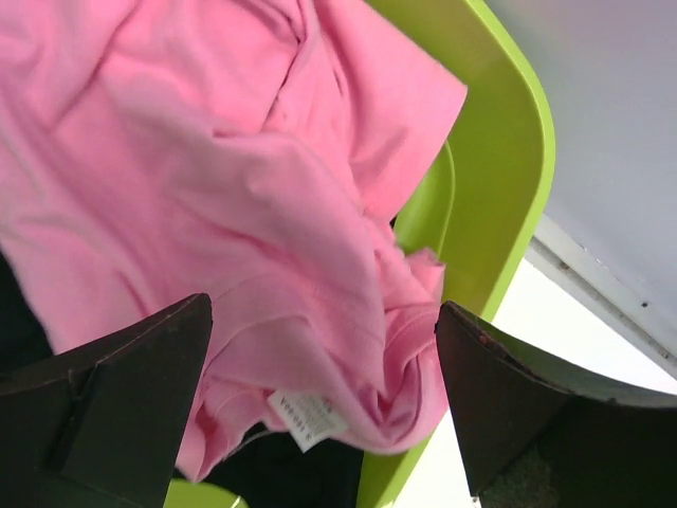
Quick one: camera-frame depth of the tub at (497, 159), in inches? Roughly 9.3 in from the viewpoint.
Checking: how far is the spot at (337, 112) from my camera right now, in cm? The camera is 19.8 cm from the spot at (337, 112).
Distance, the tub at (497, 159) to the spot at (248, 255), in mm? About 155 mm, straight-line.
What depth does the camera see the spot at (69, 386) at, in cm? Estimated at 7.2 cm.
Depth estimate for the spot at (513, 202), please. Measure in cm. I'd estimate 22.2 cm.
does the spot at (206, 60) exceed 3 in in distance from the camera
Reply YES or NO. YES
